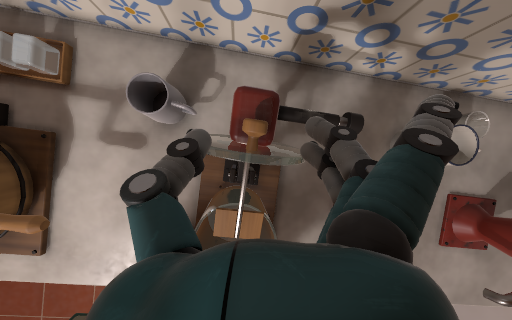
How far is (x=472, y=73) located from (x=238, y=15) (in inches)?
21.91

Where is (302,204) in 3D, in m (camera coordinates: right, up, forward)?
(0.129, -0.124, 0.504)

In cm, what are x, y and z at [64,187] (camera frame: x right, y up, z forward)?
(-46.9, -6.7, 44.4)

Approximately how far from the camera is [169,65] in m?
0.450

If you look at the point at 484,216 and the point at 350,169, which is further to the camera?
the point at 484,216

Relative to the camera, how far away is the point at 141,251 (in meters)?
0.072

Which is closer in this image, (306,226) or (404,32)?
(404,32)

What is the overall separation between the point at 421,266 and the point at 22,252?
1.068m

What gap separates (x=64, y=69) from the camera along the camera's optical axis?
0.413 meters

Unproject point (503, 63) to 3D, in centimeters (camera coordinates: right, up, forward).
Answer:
(51.7, 20.2, 37.9)

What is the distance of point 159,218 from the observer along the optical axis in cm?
7.9

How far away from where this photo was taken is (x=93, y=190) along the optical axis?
1.478 ft

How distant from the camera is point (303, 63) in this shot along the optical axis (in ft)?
1.604

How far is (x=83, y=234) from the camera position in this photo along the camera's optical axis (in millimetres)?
454

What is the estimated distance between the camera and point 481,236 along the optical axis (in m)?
0.494

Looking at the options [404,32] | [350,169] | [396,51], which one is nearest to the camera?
[350,169]

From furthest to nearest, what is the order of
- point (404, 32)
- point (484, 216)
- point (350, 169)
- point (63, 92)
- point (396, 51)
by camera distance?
point (484, 216) → point (63, 92) → point (396, 51) → point (404, 32) → point (350, 169)

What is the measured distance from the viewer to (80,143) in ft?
1.448

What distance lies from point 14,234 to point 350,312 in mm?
719

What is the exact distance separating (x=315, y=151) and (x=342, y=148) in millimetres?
33

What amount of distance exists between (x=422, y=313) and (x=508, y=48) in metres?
0.585

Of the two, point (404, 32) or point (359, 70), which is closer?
point (404, 32)

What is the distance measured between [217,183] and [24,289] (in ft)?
6.193
